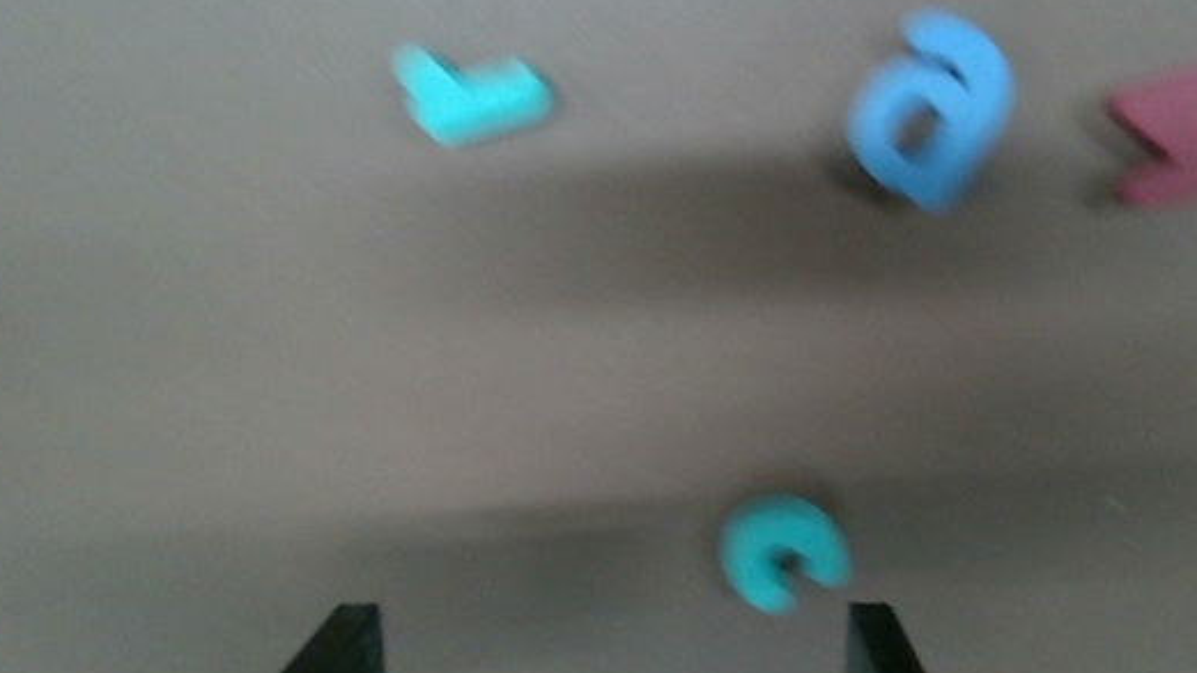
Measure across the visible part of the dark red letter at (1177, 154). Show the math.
True span: about 2.4 cm
Opposite edges: (1166, 76), (1185, 201)
Span in the image = sqrt((1185 - 1166)^2 + (201 - 76)^2) = 126 px
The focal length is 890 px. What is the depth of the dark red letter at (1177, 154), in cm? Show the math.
Depth = focal length * true span / span in the image = 890 * 2.4 / 126 = 17.0 cm
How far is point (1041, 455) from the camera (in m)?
0.193
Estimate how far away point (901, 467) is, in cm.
19.5
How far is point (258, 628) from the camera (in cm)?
21.1
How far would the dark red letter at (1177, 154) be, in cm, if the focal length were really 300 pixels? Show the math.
Depth = focal length * true span / span in the image = 300 * 2.4 / 126 = 5.7 cm
